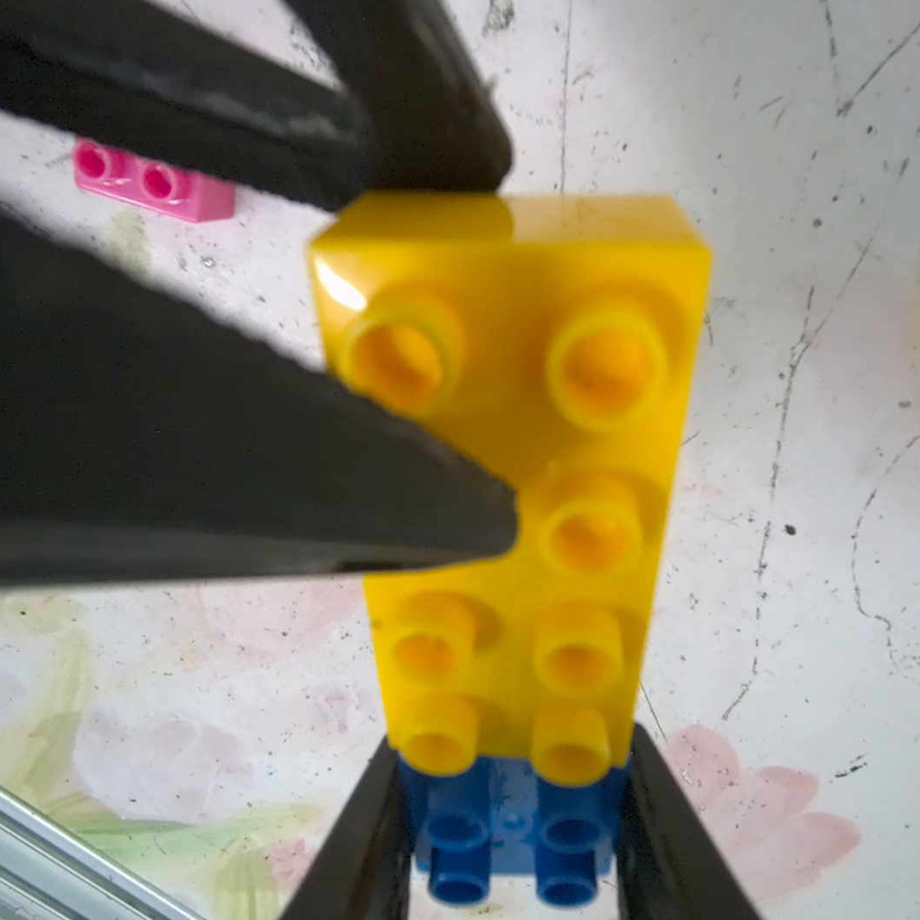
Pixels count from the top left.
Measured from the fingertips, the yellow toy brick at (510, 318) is 7.6 centimetres away.
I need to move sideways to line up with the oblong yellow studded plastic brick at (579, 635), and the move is 0.7 centimetres right.
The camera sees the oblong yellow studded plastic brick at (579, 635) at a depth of 6.2 centimetres.
